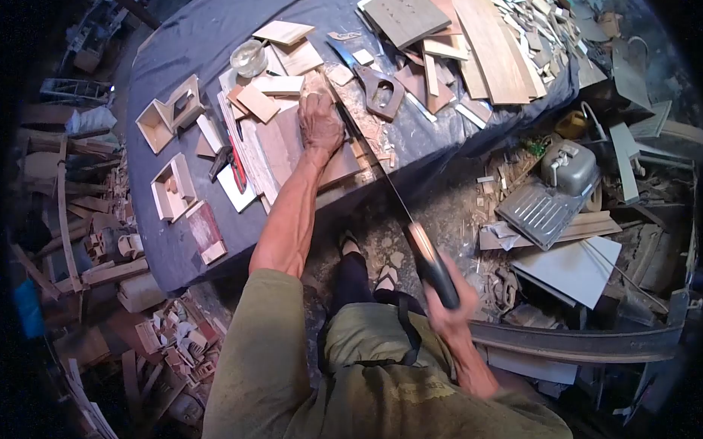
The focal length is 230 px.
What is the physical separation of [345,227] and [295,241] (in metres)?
0.967

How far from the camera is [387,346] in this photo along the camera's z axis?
0.408 m

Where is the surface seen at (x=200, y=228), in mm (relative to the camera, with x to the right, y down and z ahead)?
(-366, 24, 475)

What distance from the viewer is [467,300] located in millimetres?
278

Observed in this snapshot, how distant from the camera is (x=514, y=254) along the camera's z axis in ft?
3.825

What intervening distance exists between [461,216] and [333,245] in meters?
0.765

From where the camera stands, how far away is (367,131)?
0.471m

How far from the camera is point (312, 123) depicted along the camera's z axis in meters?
0.378

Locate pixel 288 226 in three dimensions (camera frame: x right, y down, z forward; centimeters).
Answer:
(-8.2, 0.9, 29.1)

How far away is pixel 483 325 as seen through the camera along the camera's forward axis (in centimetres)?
107.4

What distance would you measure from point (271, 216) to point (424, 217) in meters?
1.096

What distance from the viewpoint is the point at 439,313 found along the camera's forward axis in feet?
0.912

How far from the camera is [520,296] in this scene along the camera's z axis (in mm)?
1147

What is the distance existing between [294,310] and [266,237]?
0.321ft

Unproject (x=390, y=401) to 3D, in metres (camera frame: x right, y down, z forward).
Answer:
(0.039, 0.193, 0.187)

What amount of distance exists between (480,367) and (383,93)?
0.590 m

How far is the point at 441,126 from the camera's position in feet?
1.542

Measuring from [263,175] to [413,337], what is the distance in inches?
18.50
